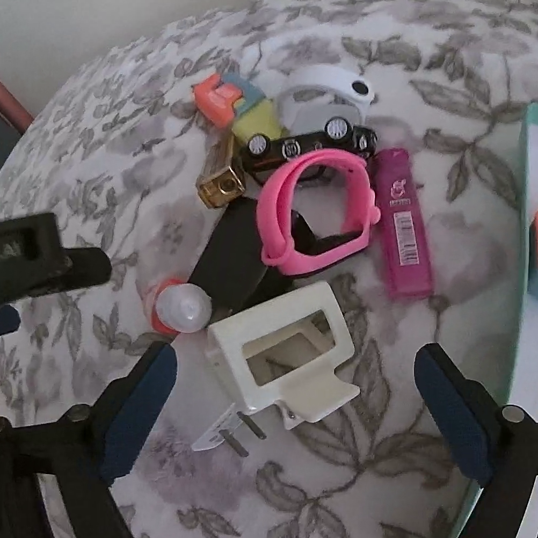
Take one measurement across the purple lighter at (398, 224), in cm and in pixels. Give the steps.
Real size ≈ 2.2 cm
Opposite edges: (376, 228), (423, 220)
Size in pixels = √((423 − 376)² + (228 − 220)²) = 48 px
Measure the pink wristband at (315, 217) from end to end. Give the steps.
Real size ≈ 4.6 cm
Opposite edges: (299, 157), (329, 265)
Size in pixels = √((329 − 299)² + (265 − 157)²) = 112 px
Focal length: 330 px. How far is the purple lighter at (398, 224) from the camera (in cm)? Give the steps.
Depth = focal length × real size ÷ size in pixels = 330 × 2.2 ÷ 48 = 15.1 cm
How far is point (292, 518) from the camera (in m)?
0.11
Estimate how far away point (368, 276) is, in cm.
14.9
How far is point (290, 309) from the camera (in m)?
0.12
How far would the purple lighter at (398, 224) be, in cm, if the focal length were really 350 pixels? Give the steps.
Depth = focal length × real size ÷ size in pixels = 350 × 2.2 ÷ 48 = 16.0 cm
